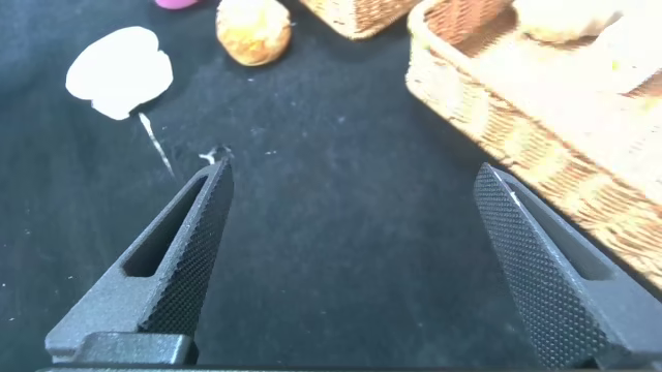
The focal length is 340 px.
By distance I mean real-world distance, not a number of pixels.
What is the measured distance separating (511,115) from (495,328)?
0.473 ft

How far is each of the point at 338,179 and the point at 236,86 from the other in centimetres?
16.6

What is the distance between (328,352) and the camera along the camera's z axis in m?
0.229

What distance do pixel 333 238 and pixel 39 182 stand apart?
12.60 inches

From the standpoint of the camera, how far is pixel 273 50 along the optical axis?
0.359m

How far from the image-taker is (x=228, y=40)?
34.8 centimetres

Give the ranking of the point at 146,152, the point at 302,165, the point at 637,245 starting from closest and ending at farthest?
the point at 637,245 → the point at 302,165 → the point at 146,152

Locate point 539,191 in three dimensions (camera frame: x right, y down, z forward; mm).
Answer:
(160, 1, 254)

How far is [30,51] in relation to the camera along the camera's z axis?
1.524 ft

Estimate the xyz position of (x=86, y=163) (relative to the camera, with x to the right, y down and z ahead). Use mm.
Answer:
(-254, -27, 348)

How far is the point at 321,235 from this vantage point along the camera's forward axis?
26.9cm

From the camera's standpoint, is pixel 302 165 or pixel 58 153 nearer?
pixel 302 165

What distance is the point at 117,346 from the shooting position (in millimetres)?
63

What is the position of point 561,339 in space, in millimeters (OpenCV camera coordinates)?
(55, 35, 78)

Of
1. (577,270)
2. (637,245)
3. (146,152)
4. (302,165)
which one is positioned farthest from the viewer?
(146,152)

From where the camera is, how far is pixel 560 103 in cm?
28.6

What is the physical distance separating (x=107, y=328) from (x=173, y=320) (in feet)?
0.049

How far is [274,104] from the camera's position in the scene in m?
0.340

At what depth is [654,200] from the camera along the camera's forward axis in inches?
7.00

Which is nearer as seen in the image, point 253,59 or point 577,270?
point 577,270

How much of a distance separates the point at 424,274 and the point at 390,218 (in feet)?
0.162

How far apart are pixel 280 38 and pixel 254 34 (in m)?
0.028

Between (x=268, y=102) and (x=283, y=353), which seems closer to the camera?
(x=283, y=353)
